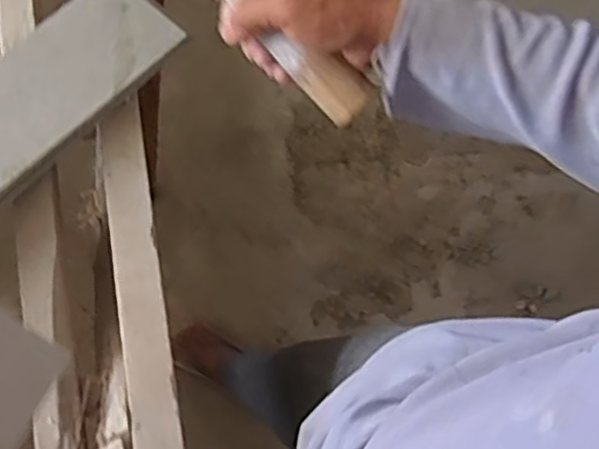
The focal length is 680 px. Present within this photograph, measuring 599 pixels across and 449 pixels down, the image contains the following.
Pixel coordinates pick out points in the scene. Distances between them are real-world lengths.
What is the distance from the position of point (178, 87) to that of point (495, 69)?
1060 millimetres

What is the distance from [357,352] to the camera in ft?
2.02

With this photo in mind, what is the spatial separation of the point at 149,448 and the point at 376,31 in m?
0.33

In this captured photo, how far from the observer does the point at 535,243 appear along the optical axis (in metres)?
1.58

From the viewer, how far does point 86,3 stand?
23.45 inches

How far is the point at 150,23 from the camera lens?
0.59 m

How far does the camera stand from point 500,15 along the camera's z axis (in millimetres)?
427

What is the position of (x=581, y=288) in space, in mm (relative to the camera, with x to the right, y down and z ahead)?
(577, 144, 1593)

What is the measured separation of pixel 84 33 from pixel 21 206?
16.6 centimetres

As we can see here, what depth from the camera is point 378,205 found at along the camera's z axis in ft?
5.09

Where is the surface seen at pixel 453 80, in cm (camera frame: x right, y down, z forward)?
(8.7, -8.6, 44.6)

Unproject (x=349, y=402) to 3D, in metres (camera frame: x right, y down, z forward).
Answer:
(0.028, 0.114, 0.438)

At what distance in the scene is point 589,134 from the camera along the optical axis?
0.44 m

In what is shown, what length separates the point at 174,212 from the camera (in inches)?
55.76

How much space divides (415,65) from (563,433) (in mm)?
255

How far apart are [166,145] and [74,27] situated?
838mm

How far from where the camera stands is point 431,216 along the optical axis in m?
1.57
